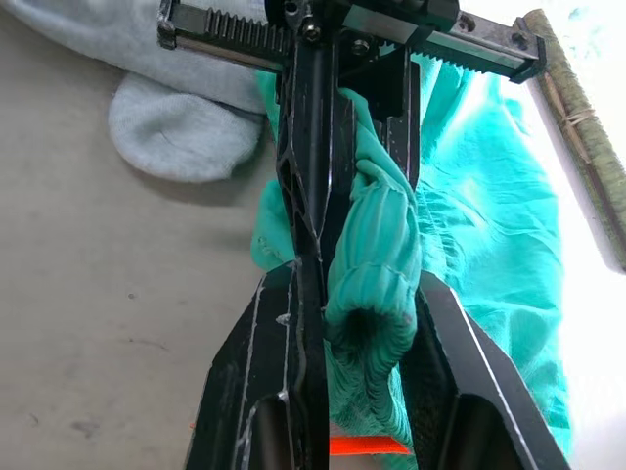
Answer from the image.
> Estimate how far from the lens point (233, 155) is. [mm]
186 mm.
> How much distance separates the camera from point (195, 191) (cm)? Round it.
19 cm.
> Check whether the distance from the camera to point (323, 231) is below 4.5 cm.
No.
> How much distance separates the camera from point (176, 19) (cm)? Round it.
12 cm.
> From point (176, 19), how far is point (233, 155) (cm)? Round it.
7 cm.
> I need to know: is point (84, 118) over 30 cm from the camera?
No.
